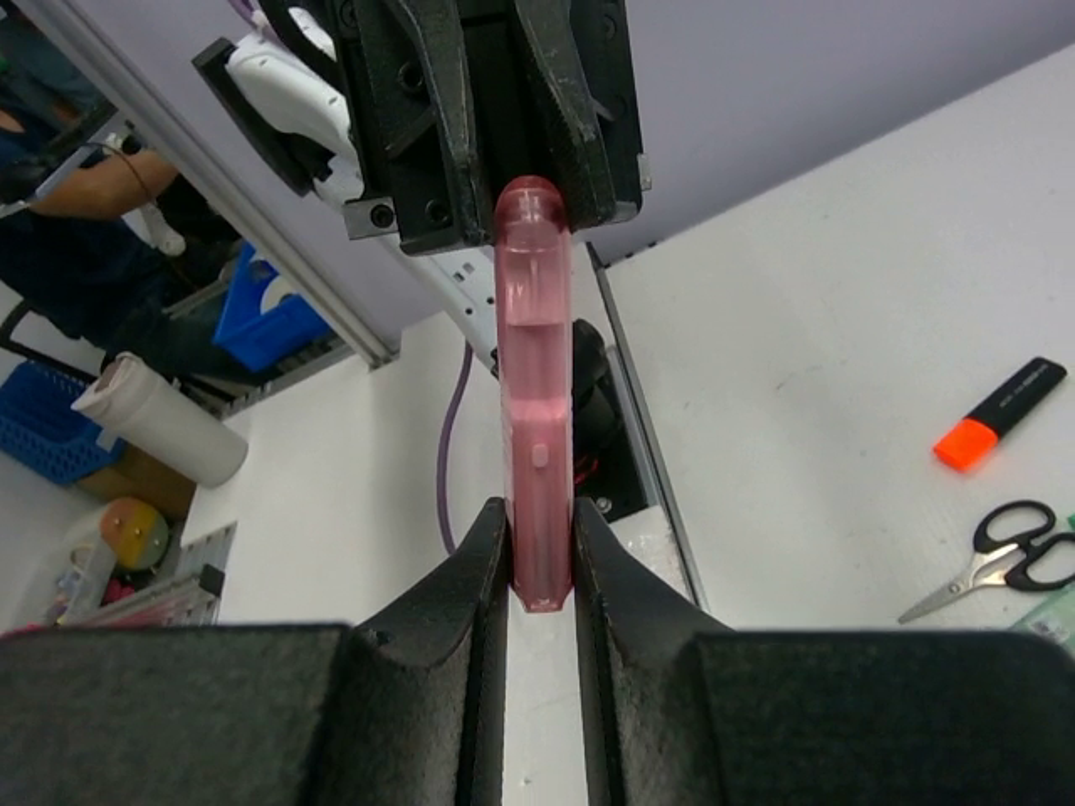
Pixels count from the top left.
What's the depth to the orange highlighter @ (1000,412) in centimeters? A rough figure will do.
45

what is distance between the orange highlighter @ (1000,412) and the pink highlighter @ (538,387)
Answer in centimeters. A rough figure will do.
46

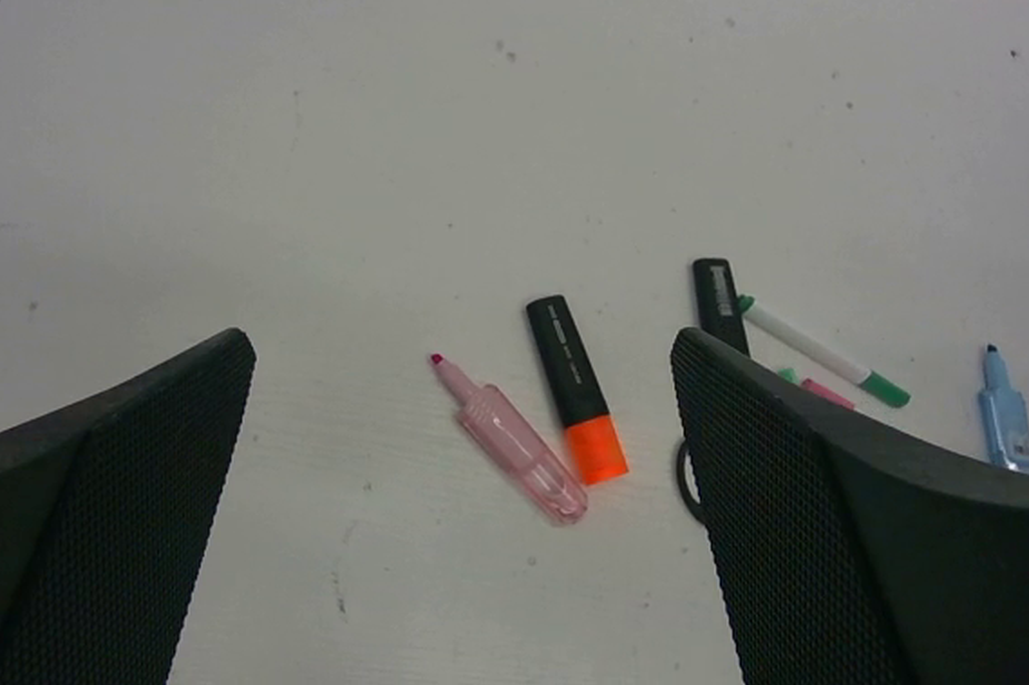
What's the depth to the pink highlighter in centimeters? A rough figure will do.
37

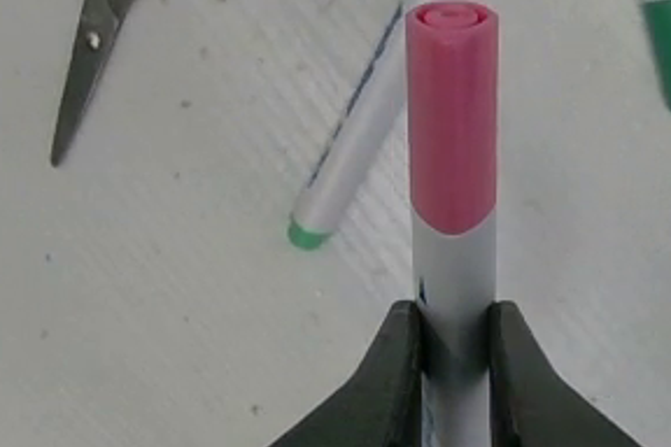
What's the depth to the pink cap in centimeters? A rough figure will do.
12

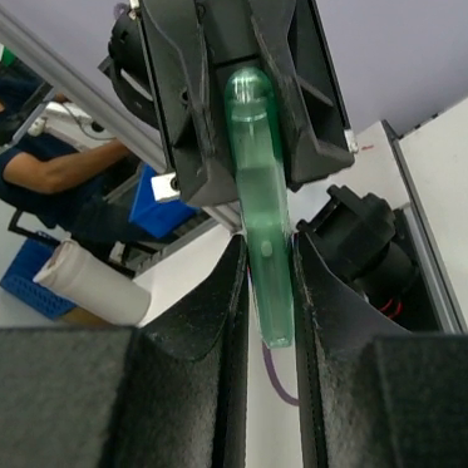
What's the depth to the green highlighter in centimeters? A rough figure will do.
12

